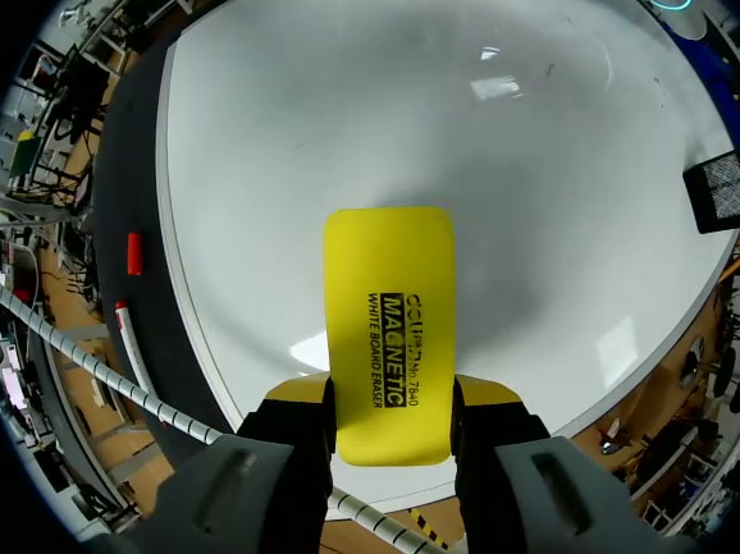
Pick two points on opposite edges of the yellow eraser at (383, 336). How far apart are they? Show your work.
Actual span ≈ 4.4 cm
Endpoints: (328, 338), (454, 335)
Apparent span = sqrt((454 - 328)^2 + (338 - 335)^2) = 126 px
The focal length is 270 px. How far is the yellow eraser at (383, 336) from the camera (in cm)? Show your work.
Distance = focal length * actual span / apparent span = 270 * 4.4 / 126 = 9.4 cm
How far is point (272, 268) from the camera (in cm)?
15.6
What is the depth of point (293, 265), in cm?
15.5
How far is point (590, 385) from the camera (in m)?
0.144
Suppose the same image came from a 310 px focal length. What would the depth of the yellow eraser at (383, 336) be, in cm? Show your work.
Distance = focal length * actual span / apparent span = 310 * 4.4 / 126 = 10.8 cm
